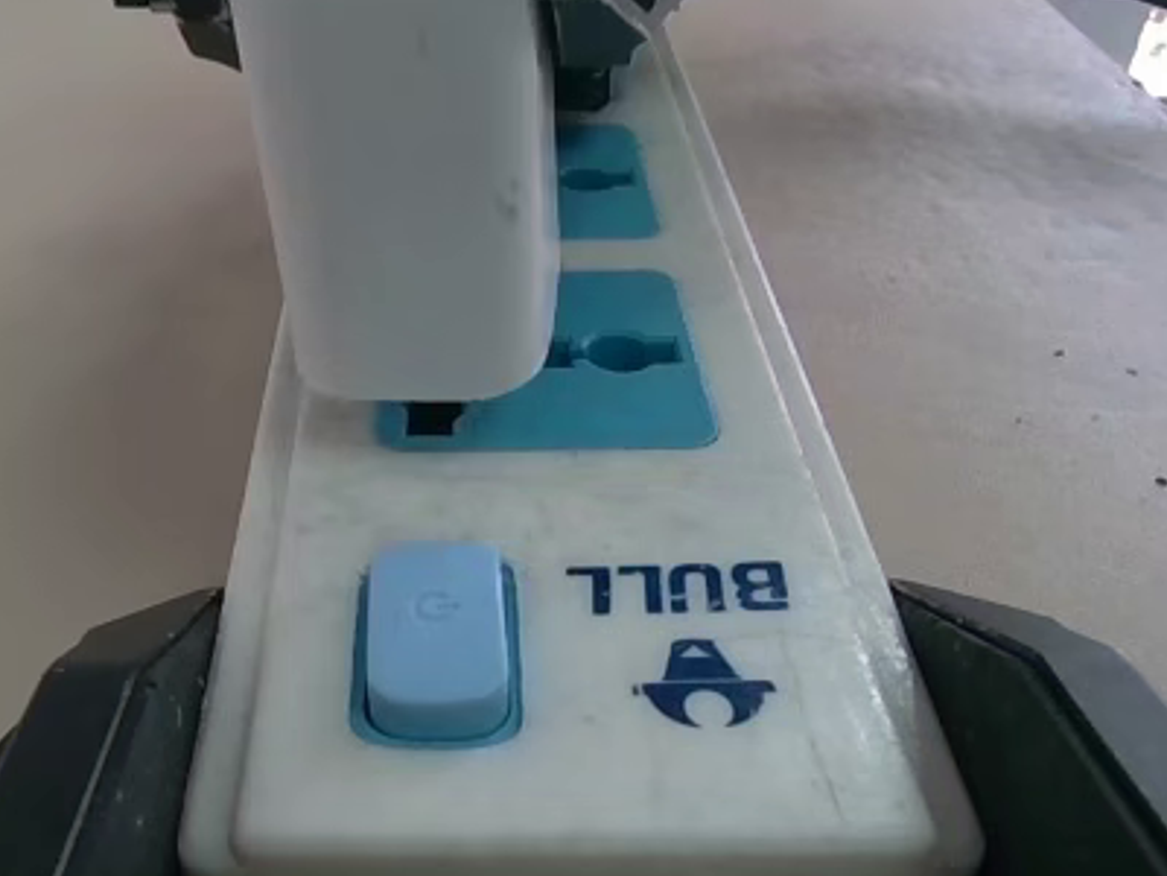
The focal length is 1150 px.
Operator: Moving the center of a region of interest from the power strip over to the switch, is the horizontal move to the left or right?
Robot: left
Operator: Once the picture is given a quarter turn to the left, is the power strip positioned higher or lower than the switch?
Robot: higher
